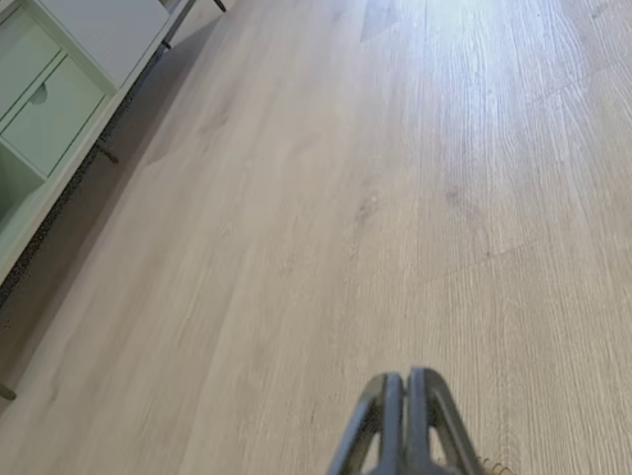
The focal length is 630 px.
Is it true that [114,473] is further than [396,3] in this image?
No

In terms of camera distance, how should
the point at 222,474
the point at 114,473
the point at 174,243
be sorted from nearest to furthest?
the point at 222,474
the point at 114,473
the point at 174,243

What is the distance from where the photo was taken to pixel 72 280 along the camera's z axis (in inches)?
64.78

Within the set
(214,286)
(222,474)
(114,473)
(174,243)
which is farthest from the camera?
(174,243)

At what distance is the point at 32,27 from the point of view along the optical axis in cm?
174.1

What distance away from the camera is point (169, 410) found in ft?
3.256

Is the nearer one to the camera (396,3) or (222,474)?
(222,474)

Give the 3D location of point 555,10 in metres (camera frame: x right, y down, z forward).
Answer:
(0.427, -0.403, 1.123)

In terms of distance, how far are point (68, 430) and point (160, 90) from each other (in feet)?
5.103

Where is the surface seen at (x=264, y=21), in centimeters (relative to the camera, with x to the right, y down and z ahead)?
(-16.4, -72.1, 224.6)

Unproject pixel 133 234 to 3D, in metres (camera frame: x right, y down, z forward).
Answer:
(-0.431, -0.003, 1.607)

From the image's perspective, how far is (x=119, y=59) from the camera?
1.954m

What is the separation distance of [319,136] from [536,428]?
88.4 centimetres

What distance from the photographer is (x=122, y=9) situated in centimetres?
205.4

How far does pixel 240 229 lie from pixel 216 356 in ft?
1.081

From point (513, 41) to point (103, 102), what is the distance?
3.874 feet

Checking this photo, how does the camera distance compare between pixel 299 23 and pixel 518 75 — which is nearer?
pixel 518 75

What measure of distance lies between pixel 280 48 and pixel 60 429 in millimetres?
1223

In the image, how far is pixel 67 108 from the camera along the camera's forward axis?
1746 mm

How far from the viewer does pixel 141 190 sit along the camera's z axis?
5.883ft

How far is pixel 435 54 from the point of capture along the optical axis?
129.3cm

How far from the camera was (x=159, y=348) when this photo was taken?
3.750 ft

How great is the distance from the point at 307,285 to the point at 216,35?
1.769 metres
